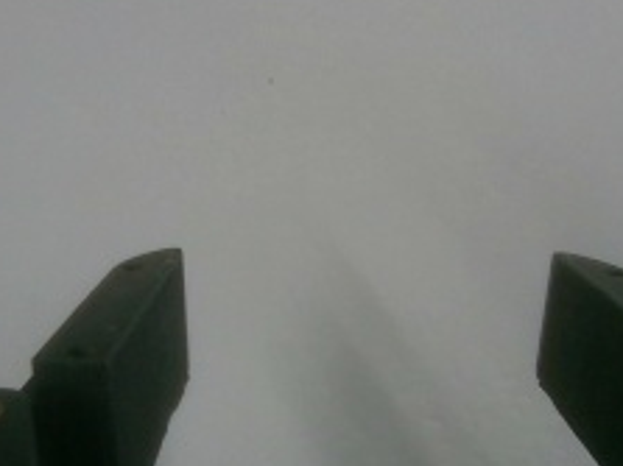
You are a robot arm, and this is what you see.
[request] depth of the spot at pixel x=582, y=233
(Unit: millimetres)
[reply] About 179 mm
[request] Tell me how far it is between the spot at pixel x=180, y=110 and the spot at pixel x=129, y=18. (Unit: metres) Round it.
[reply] About 0.05 m
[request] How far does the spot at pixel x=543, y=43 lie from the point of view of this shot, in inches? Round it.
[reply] About 8 in
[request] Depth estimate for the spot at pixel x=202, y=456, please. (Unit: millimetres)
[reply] About 154 mm
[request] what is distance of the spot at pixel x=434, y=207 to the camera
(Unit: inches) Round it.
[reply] About 7 in
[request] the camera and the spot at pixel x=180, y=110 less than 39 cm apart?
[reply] Yes
